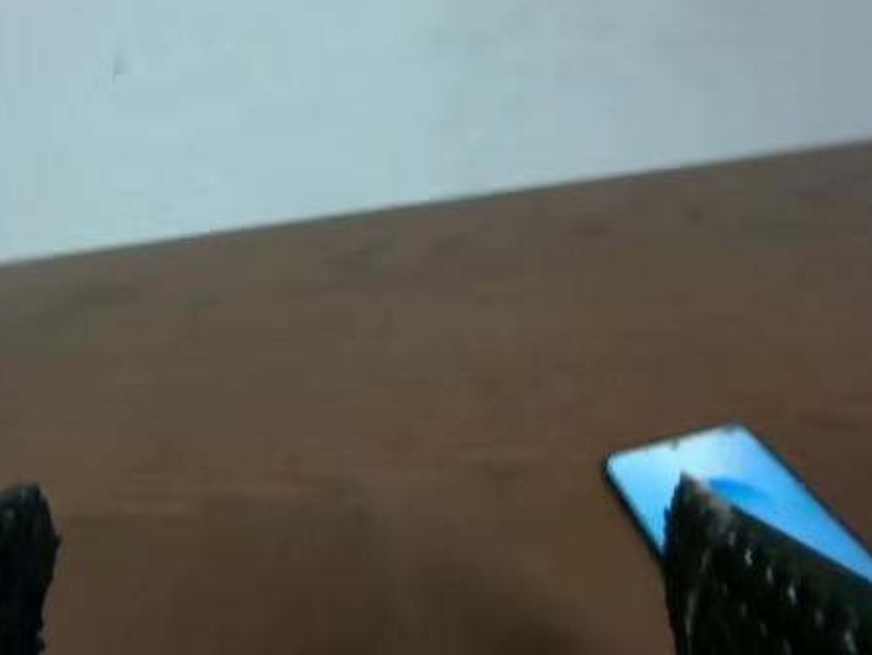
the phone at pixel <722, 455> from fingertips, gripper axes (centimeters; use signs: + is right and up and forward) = [16.3, -12.0, 16.2]
